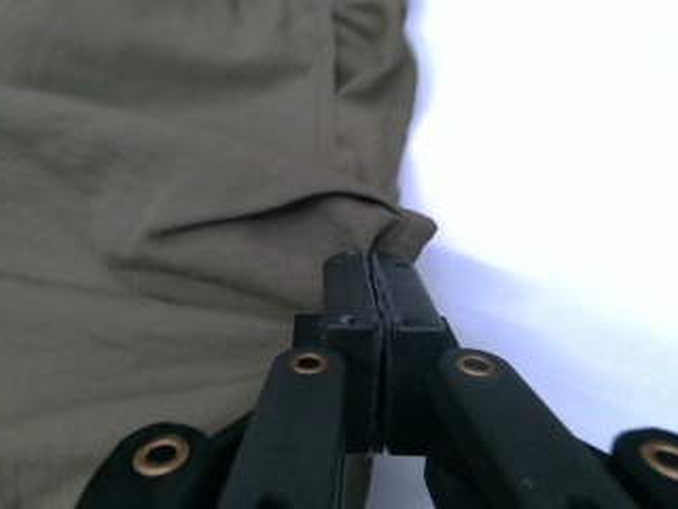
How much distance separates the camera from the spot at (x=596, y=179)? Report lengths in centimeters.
18.0cm.
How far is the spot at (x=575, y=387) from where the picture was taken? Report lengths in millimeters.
139mm.
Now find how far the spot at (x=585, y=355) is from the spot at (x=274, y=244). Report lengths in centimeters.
10.2cm.
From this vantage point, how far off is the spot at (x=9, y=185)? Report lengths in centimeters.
15.7cm.
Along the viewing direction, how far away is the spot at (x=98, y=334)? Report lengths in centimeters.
12.9cm.
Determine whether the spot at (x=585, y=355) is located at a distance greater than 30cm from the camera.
No.
